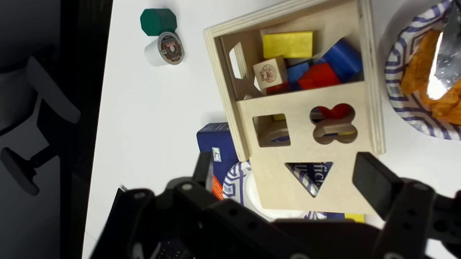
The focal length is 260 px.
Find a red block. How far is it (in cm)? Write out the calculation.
Position in the image: (318, 76)
Endpoints: (298, 80), (334, 72)
Size in pixels = √((334 − 298)² + (80 − 72)²) = 37 px
Physical size ≈ 4.1 cm
Distance from the camera = focal length × physical size ÷ size in pixels = 260 × 4.1 ÷ 37 = 28.8 cm
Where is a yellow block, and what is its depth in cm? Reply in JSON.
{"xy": [288, 45], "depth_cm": 33.2}
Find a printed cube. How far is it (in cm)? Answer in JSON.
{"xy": [268, 72], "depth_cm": 31.5}
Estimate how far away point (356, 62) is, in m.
0.29
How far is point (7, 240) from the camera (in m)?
1.91
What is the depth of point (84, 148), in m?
1.11
